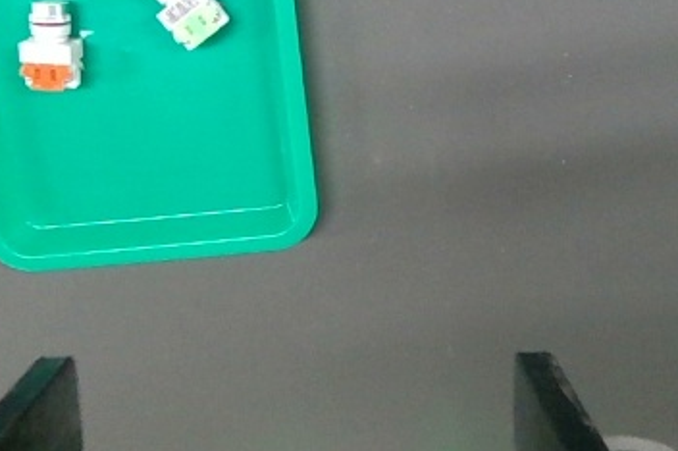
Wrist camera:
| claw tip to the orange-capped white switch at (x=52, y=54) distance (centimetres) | 44 |
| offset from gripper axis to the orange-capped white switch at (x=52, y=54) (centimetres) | 20 to the left, 8 up |
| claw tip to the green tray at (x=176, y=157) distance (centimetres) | 44 |
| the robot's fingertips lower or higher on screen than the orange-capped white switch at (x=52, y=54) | lower |
